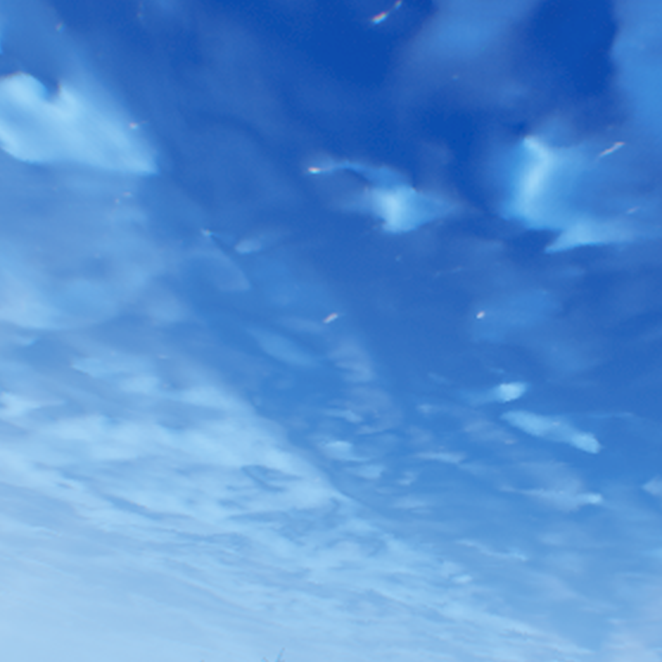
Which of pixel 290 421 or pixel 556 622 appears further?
pixel 556 622

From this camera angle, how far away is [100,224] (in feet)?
45.6

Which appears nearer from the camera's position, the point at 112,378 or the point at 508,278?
the point at 508,278

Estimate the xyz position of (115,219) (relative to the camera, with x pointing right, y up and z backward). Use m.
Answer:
(-3.39, 1.70, -13.67)

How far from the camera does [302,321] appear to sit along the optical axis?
14.4 metres

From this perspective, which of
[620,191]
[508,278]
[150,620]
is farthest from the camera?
[150,620]

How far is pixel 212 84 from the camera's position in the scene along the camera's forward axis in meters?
10.6

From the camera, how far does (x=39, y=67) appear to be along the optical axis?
11422 millimetres

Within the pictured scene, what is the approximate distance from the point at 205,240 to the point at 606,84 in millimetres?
7107

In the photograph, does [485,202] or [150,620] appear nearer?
[485,202]

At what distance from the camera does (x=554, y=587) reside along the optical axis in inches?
877

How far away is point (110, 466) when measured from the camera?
24.2 meters

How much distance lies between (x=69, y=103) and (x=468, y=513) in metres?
13.1

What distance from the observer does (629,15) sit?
7.86m

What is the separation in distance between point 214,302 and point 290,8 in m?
6.54

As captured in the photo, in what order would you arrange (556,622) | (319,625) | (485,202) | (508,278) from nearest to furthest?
(485,202) → (508,278) → (556,622) → (319,625)

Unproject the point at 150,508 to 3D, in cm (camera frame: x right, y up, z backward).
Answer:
(-596, -625, -2682)

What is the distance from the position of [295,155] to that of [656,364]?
260 inches

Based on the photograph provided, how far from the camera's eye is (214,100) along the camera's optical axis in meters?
10.8

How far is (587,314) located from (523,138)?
11.2 ft

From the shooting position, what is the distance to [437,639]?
31827mm

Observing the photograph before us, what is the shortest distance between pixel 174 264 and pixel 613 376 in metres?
7.92

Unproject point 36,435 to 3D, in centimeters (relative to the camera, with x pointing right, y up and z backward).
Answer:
(-831, -324, -2369)
